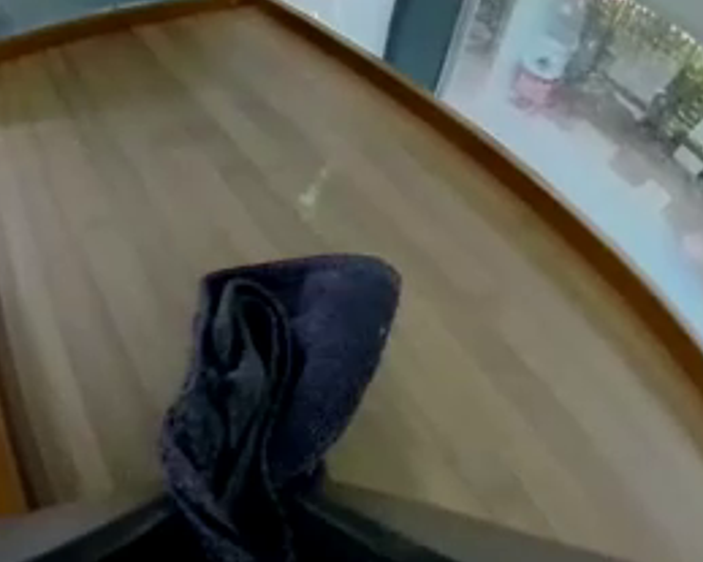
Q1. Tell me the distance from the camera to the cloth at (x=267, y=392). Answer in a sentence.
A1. From where the picture was taken, the cloth at (x=267, y=392) is about 95 mm away.

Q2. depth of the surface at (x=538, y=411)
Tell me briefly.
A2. The surface at (x=538, y=411) is at a depth of 169 mm.

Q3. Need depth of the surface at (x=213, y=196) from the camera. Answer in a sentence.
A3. From the lens, the surface at (x=213, y=196) is about 195 mm away.

